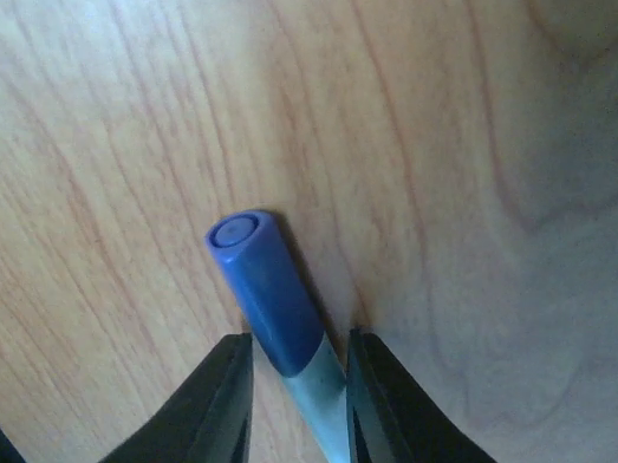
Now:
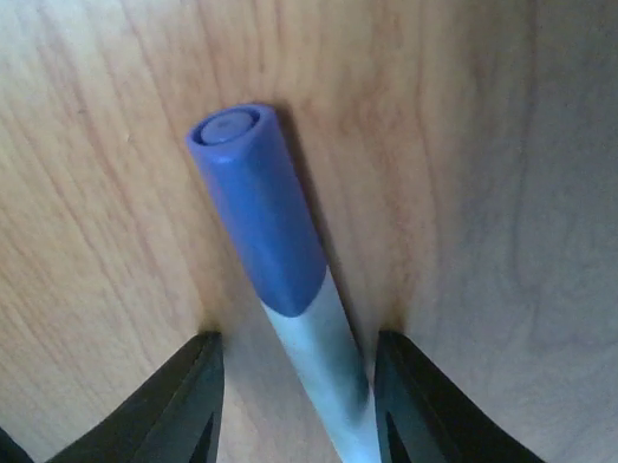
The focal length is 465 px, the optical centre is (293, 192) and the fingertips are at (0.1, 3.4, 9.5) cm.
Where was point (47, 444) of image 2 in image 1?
out of view
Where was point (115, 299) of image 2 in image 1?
[123, 368]
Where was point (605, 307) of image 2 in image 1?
[525, 391]
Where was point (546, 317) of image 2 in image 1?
[475, 397]
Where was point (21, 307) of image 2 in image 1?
[52, 372]
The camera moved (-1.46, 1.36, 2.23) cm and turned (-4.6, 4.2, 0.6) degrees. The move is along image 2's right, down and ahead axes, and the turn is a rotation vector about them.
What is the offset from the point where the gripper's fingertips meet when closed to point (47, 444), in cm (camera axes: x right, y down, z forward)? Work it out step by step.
Match in image 1: out of view, so can't triangulate
Estimated depth ≈ 12.5 cm
Right of the camera ≈ -6.7 cm
Down from the camera ≈ 6.9 cm
From the fingertips = (right, down, depth) - fingertips = (-6.7, 6.9, 12.5) - (0.1, 3.4, 9.5) = (-6.8, 3.5, 3.0) cm
Between the fingers? no
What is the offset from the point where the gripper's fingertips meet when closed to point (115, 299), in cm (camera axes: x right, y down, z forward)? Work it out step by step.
Match in image 1: (123, 368)
Lens distortion: small
Corrected for the turn = (123, 368) rotated by (4.6, -4.2, -0.6) degrees = (90, 333)
Disparity in y = 333 - 299 = 34 px
Pixels from centre = 333 - 192 = 141 px
Depth = (focal length * move down - pixels from centre * move ahead) / disparity = (465 * 1.36 - 141 * 2.23) / 34 = (632.4 - 314.43) / 34 = 317.97 / 34 = 9.4 cm
Right of the camera = (x - centre x) * depth / focal length = (115 - 293) * 9.4 / 465 = -3.6 cm
Down from the camera = (y - centre y) * depth / focal length = (299 - 192) * 9.4 / 465 = 2.2 cm
From the fingertips = (right, down, depth) - fingertips = (-3.6, 2.2, 9.4) - (0.1, 3.4, 9.5) = (-3.7, -1.2, -0.1) cm
Between the fingers? maybe
